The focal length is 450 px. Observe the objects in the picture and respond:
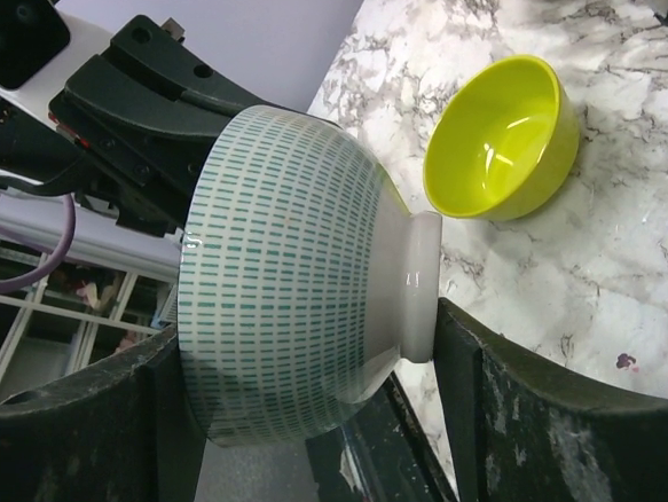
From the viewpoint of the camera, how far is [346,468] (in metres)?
0.393

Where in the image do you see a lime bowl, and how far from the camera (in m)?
(505,141), 0.331 m

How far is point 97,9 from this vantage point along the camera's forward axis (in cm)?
66.1

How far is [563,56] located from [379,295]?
0.973 feet

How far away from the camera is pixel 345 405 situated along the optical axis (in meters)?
0.123

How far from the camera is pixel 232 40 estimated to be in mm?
723

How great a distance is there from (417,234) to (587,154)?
0.212m

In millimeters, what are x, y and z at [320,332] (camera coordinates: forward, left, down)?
(108, 3, 20)

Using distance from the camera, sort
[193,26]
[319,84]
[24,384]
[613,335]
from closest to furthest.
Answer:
1. [613,335]
2. [193,26]
3. [319,84]
4. [24,384]

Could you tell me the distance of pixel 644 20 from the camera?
0.271 meters

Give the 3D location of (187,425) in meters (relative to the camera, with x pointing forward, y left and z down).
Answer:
(0.106, 0.034, 0.041)

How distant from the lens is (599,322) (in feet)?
0.794

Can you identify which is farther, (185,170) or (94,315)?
(94,315)

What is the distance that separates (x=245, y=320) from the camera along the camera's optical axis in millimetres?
102

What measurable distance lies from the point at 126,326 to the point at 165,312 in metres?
0.232

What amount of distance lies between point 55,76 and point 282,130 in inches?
5.89

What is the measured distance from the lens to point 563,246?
27.5cm

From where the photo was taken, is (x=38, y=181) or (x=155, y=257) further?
(x=155, y=257)
